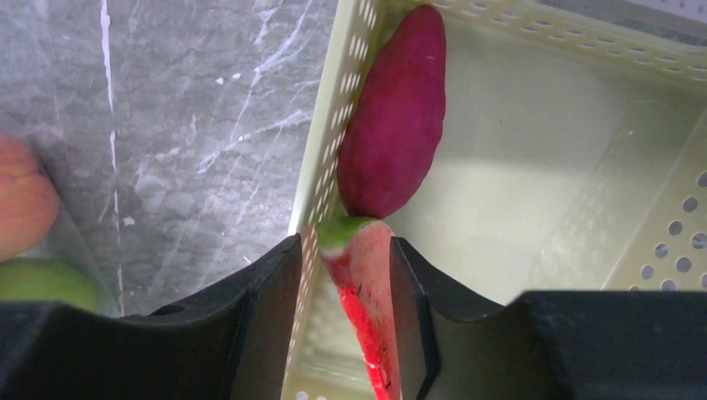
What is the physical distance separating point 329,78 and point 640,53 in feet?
0.49

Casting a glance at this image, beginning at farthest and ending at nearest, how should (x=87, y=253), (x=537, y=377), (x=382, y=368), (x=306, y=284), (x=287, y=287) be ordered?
(x=87, y=253)
(x=306, y=284)
(x=382, y=368)
(x=287, y=287)
(x=537, y=377)

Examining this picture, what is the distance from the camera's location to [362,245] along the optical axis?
0.516 feet

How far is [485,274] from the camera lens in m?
0.24

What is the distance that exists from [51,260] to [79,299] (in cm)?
3.5

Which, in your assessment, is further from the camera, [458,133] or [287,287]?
[458,133]

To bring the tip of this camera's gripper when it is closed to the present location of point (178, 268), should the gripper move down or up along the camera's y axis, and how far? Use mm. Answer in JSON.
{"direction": "down", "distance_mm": 33}

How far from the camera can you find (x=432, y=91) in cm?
16.6

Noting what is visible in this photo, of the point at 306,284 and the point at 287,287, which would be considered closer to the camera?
the point at 287,287

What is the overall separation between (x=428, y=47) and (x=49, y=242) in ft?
0.97

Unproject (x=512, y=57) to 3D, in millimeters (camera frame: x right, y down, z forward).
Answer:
(84, -78, 199)

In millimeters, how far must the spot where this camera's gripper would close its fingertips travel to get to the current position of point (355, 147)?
49

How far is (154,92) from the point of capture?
0.22 metres

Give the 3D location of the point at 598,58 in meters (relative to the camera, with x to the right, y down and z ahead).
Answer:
(0.129, -0.076, 0.194)

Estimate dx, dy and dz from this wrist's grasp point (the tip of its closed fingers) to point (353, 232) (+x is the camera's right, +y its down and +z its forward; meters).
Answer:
(0.003, -0.004, 0.007)

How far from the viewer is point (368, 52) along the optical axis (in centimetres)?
18.1

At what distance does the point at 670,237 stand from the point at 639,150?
0.05 metres

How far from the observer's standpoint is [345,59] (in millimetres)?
133

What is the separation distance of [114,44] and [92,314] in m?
0.24

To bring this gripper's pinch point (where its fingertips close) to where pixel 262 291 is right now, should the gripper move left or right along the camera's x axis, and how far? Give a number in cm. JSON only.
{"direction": "left", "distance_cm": 1.8}

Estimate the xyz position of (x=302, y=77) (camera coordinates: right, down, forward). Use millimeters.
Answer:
(-34, -71, 211)

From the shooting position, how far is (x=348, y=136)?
0.17 m

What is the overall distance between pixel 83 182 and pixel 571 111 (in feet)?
1.03

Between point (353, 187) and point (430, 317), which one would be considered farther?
point (353, 187)

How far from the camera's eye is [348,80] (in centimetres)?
15.3

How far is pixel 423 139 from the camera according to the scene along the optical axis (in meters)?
0.17

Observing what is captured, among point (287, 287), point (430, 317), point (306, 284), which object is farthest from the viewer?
point (306, 284)
